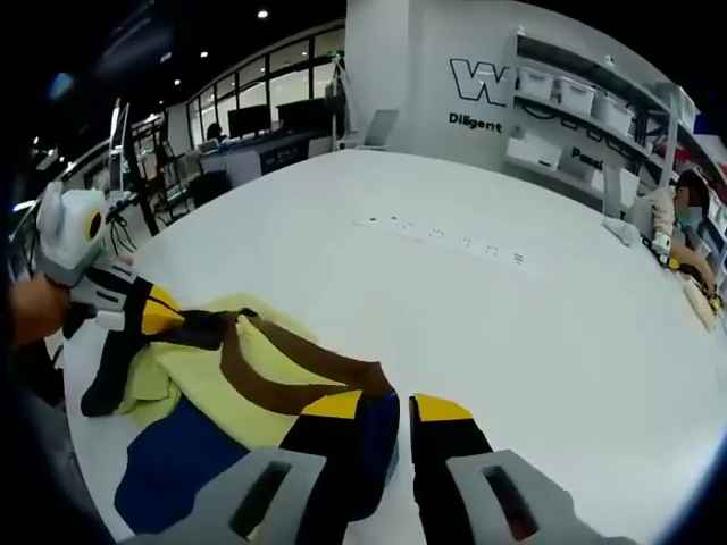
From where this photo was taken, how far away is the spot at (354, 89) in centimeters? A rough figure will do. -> 178 centimeters
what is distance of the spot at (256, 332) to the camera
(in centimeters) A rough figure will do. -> 16 centimeters
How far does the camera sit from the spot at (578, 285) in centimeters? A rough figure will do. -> 26 centimeters
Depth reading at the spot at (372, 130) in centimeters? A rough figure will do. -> 187 centimeters
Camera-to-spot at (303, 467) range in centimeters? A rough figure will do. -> 5 centimeters
